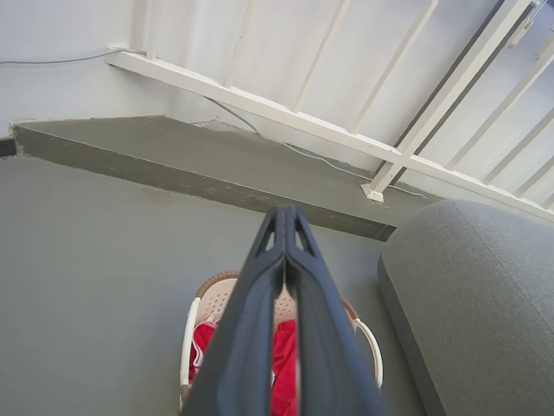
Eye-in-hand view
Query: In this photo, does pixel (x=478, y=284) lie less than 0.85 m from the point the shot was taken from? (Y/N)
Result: Y
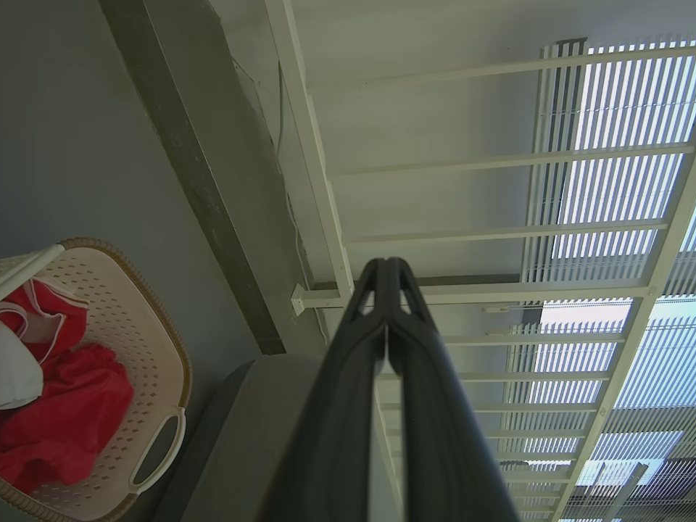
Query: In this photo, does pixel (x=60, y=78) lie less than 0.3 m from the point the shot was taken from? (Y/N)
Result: N
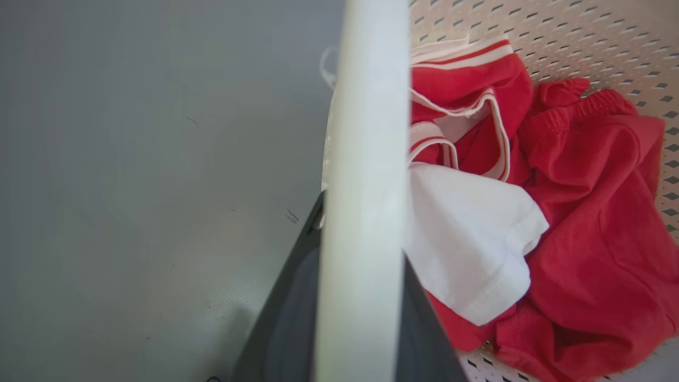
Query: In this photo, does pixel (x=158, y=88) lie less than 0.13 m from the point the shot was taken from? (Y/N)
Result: N
